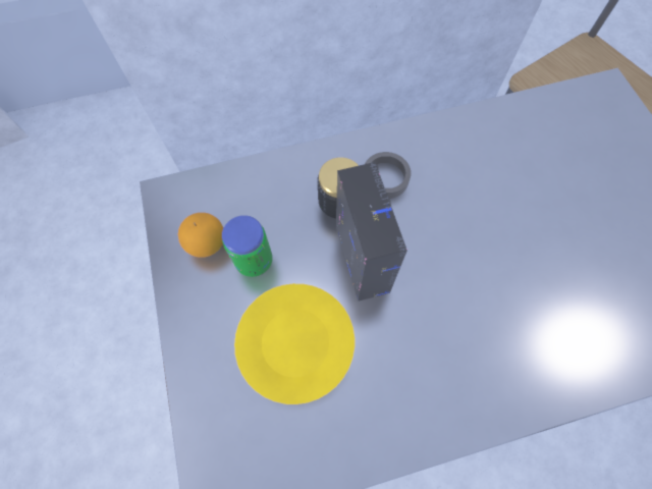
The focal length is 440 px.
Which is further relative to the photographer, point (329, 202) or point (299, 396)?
point (329, 202)

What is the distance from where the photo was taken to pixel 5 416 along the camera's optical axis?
1.55 metres

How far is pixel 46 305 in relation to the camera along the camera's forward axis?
1711mm

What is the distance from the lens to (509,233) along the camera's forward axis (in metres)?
0.86

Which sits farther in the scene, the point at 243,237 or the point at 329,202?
the point at 329,202

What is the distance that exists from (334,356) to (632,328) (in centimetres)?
52.9

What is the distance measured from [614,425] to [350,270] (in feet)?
4.31

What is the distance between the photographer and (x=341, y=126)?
1.48m

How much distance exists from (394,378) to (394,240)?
26.3cm

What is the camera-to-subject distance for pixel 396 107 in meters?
1.47

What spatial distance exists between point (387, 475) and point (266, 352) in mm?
275

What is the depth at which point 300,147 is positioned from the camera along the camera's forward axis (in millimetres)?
948

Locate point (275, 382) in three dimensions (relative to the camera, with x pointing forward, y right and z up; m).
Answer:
(0.745, -0.085, -0.232)

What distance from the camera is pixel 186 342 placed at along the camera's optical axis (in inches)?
30.83

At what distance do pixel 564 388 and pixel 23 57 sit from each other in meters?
2.26

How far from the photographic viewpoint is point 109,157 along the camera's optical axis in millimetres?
1982

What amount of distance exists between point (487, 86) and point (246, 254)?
1.17 m

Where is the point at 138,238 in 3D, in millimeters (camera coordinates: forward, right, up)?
(1820, -771, 23)

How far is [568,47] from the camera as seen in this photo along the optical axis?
159.9cm

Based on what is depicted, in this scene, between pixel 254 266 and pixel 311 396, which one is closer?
pixel 311 396

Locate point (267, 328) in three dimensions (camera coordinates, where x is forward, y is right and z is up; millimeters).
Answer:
(788, -104, -149)
